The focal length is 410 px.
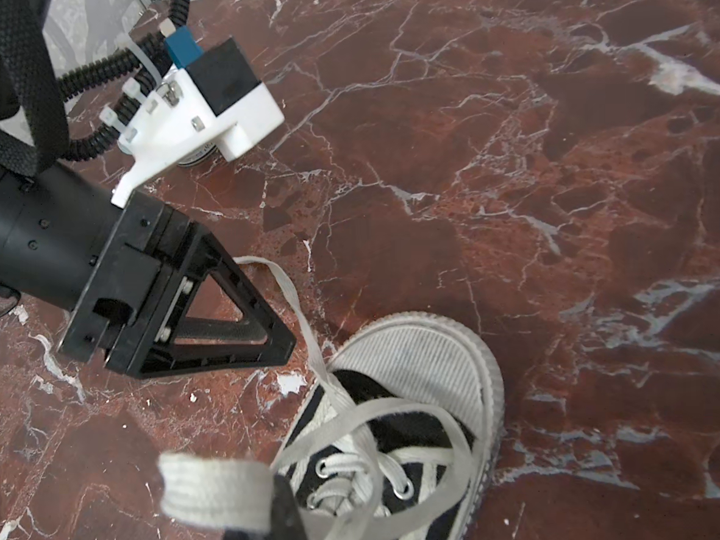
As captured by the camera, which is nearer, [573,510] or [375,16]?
[573,510]

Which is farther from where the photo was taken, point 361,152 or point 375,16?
point 375,16

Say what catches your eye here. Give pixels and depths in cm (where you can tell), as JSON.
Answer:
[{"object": "shoe", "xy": [417, 371], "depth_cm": 22.1}, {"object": "lace", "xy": [214, 494]}]

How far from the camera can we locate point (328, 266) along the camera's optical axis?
0.31m

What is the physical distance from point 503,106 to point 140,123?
0.837 feet

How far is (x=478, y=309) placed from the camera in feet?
0.88

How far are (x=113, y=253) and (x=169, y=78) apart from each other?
92mm

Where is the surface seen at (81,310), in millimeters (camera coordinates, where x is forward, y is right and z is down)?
(130, -100, 14)

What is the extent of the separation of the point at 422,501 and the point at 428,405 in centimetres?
3.9

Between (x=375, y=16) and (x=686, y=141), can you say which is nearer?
(x=686, y=141)

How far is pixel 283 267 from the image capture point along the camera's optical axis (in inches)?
12.46

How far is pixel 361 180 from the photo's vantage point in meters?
0.33

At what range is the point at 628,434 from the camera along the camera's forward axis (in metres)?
0.23

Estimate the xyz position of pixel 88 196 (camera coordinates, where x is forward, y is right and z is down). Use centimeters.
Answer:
(15.4, -11.6, -3.0)

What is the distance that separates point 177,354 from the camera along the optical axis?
165mm

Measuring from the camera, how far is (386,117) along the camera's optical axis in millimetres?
353

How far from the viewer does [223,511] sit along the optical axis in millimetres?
77

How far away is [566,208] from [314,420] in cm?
19.0
